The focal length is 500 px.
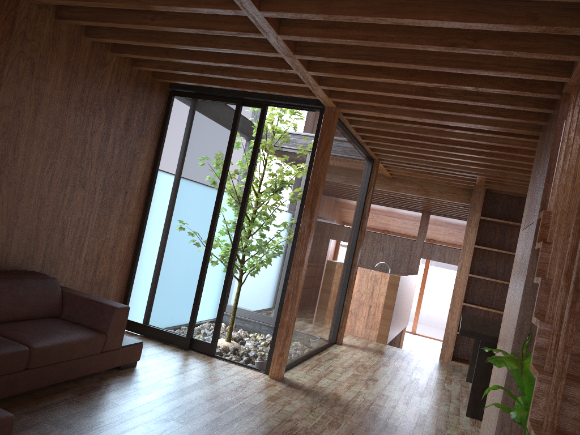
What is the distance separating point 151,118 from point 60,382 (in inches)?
96.6

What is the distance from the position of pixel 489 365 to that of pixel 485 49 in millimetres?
2744

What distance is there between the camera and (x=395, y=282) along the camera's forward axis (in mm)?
6775

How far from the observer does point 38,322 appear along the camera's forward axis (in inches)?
125

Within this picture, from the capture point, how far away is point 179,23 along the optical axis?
10.2 ft

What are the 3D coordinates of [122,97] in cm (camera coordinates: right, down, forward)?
(-146, -102, 416)

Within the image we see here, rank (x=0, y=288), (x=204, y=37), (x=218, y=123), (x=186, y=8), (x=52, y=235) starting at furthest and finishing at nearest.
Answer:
(x=218, y=123), (x=52, y=235), (x=204, y=37), (x=0, y=288), (x=186, y=8)

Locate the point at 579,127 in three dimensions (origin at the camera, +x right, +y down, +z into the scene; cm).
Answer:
(130, -43, 232)

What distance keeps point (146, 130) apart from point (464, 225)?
6287 millimetres

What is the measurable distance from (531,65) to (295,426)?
99.9 inches

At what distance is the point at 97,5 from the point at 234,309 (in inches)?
133

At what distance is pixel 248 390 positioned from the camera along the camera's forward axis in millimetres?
3702

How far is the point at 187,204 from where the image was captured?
457 centimetres

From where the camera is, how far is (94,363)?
3250 millimetres

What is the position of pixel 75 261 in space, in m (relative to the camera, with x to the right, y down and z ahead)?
(-1.78, 0.33, 4.01)

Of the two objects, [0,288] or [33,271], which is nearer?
[0,288]

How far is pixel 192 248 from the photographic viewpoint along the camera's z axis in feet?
14.8

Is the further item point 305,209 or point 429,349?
point 429,349

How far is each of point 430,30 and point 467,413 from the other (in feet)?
10.3

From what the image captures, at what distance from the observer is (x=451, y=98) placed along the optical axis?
3.36 m

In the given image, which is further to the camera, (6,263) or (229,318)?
(229,318)

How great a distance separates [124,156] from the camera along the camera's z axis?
14.2 feet

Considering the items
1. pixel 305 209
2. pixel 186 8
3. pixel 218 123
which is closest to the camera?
pixel 186 8
